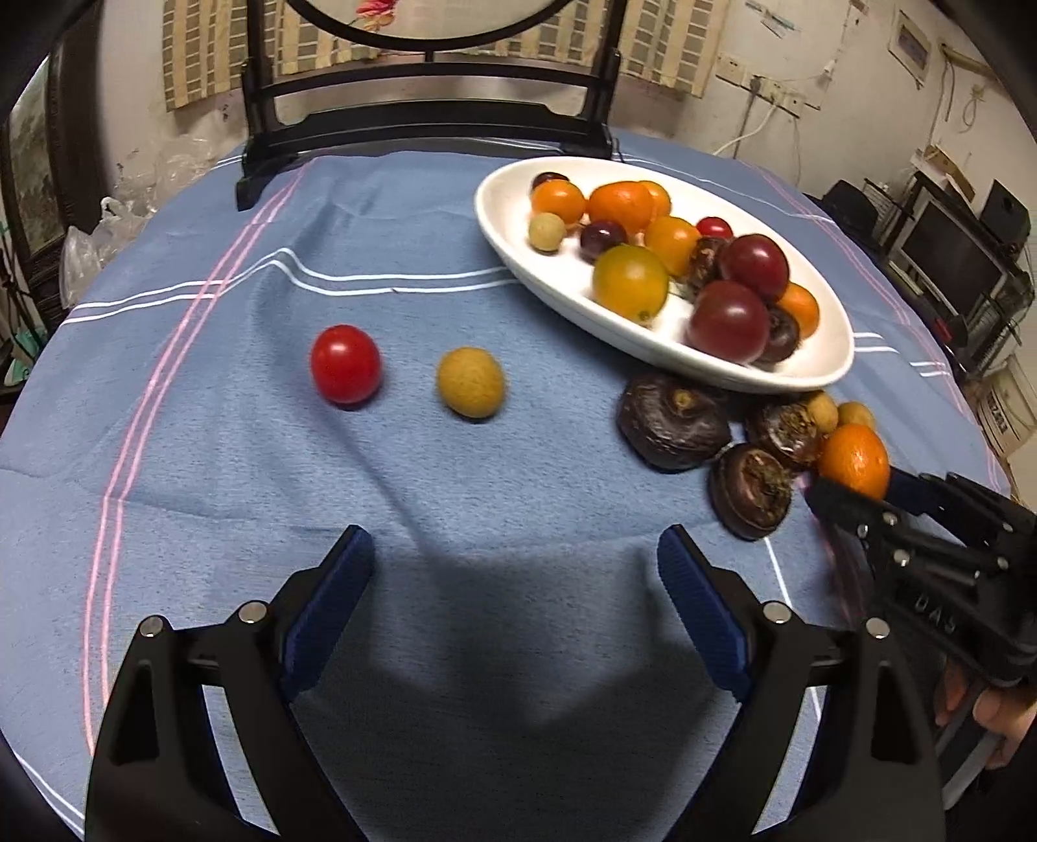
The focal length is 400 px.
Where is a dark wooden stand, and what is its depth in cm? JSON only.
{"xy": [428, 130], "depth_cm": 30.2}
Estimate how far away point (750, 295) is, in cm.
15.3
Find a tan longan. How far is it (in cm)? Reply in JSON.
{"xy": [470, 383], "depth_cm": 14.1}
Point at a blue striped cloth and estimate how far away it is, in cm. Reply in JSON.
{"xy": [260, 486], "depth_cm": 12.0}
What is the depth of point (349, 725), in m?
0.084
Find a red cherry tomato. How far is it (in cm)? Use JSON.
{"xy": [345, 364], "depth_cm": 13.4}
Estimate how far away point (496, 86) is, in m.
0.736
